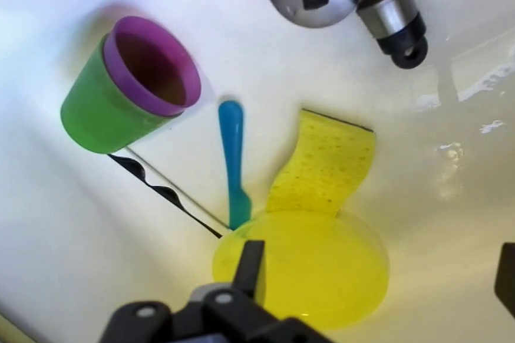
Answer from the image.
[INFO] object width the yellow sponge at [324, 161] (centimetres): 6.9
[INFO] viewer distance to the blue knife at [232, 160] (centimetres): 41.5
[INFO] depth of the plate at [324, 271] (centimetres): 46.6
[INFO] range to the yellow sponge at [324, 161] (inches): 15.2
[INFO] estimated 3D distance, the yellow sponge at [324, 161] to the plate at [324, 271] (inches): 5.3
